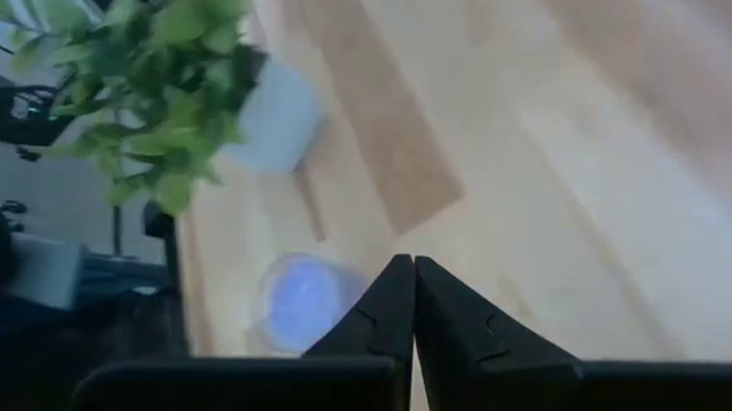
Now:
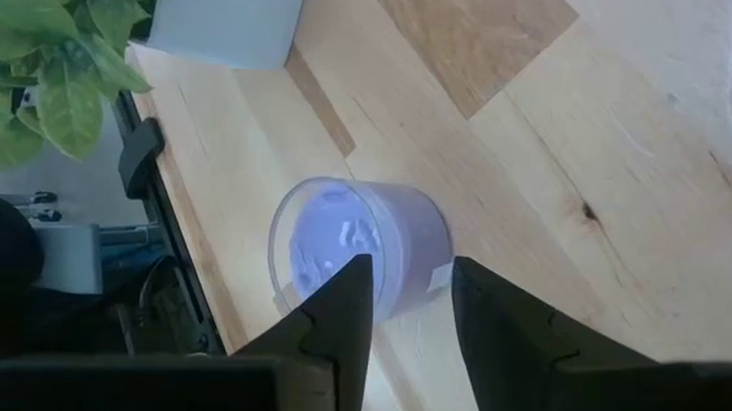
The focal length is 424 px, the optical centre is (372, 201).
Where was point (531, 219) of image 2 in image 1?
hidden
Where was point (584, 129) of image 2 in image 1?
[457, 256]
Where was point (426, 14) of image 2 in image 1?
[387, 169]
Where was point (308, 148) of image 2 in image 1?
[296, 232]
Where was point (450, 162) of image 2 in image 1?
[382, 260]
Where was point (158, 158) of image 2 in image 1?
[179, 213]
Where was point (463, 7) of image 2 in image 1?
[407, 171]
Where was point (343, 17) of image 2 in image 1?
[338, 155]
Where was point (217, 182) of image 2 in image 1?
[223, 240]
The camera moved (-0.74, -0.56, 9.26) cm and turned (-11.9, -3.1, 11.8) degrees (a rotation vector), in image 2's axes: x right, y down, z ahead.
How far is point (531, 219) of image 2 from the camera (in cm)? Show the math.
Match in image 1: hidden, so can't triangulate
Estimated depth ≈ 13.5 cm
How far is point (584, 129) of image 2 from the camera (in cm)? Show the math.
Match in image 1: (457, 256)
Lens distortion: small
Without the rotation = (457, 256) rotated by (11.9, 3.1, -11.8) degrees = (481, 147)
Disparity in x = 481 - 584 = -103 px
Pixels from centre = 481 - 372 = 109 px
Depth = (focal length × move right - pixels from centre × move ahead) / disparity = (424 × (-0.74) - 109 × 9.26) / (-103) = (-313.76 - 1009.34) / (-103) = -1323.1 / (-103) = 12.8 cm
